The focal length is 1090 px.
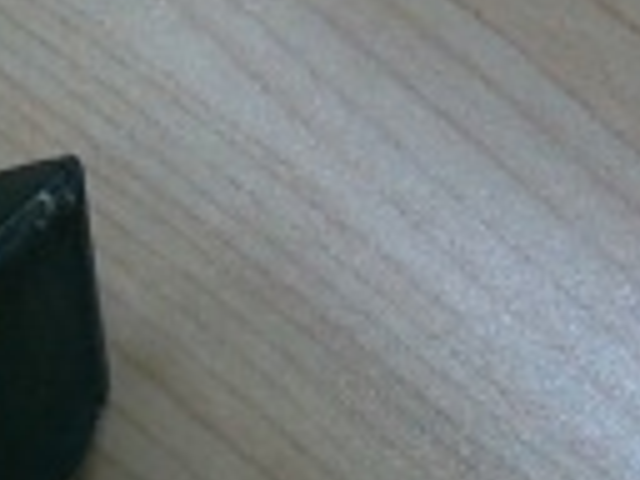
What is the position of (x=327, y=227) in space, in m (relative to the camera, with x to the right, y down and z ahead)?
(0.001, -0.001, 0.108)

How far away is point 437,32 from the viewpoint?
0.114 metres

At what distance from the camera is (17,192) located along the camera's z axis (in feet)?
0.270

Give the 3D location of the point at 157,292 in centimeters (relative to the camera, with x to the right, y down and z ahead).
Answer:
(-1.5, 0.5, 10.9)

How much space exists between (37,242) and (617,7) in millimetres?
65

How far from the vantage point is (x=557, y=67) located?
111mm

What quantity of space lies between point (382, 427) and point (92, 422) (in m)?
0.025

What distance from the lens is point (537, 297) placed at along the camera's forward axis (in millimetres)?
102

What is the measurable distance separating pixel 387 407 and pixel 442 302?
0.036 ft

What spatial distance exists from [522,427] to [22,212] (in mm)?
47

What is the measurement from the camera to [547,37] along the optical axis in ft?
0.368

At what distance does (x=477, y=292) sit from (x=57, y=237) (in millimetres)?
40

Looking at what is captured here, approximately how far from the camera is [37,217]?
81 mm

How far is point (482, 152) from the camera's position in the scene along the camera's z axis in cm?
10.9

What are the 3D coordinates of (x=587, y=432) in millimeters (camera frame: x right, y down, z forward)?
(24, 17, 97)

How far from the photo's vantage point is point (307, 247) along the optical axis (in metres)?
0.108

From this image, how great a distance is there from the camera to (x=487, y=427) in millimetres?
99

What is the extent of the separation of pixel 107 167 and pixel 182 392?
0.025m
